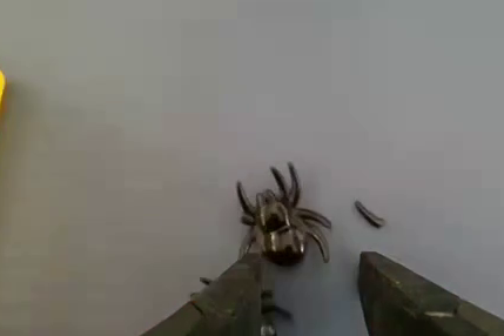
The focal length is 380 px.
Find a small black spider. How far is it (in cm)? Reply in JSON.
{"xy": [281, 222], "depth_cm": 11.2}
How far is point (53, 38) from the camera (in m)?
0.129
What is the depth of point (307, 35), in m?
0.121
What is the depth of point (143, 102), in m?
0.124
